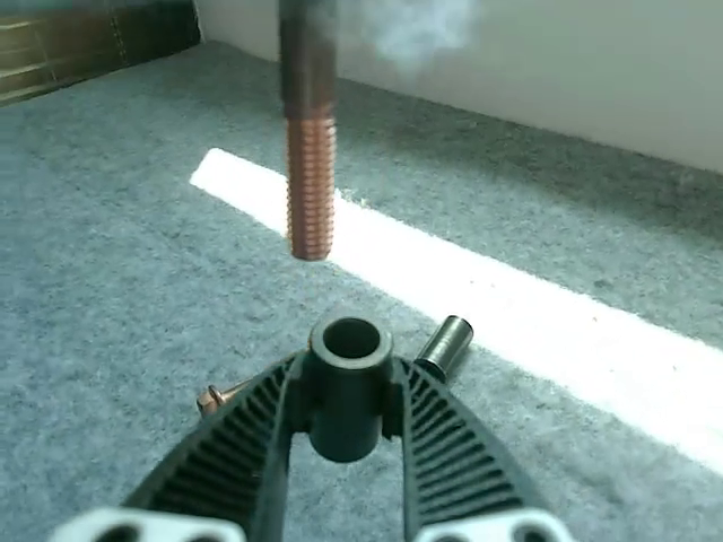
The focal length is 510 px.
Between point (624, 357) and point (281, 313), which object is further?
point (281, 313)

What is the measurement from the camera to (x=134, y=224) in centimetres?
36.5

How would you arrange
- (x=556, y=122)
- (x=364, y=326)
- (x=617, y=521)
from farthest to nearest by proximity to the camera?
(x=556, y=122), (x=617, y=521), (x=364, y=326)

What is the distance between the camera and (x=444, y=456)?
9.1 centimetres

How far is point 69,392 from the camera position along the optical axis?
254 millimetres

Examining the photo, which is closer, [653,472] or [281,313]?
[653,472]

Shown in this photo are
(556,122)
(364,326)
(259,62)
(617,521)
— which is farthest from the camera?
(259,62)

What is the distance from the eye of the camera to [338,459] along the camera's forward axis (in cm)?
12.9

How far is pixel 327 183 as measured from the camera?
0.096 metres

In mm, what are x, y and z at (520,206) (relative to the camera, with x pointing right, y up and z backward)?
(104, 47, -363)

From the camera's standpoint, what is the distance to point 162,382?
25.6 centimetres

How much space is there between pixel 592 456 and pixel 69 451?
230mm

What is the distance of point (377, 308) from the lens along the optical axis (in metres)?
0.289

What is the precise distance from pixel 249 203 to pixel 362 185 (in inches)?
3.40

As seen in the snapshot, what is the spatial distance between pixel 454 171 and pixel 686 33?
18.5 centimetres

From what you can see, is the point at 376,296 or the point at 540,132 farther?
the point at 540,132

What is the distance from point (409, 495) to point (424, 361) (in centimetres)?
15.9

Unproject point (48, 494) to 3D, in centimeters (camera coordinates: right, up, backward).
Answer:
(-13.8, -9.4, -21.4)

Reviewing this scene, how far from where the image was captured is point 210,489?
0.083 metres

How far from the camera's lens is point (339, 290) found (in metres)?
0.302

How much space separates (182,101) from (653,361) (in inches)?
19.56

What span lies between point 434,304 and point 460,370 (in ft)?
0.160

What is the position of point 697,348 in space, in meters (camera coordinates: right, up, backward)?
(0.164, -0.039, -0.259)
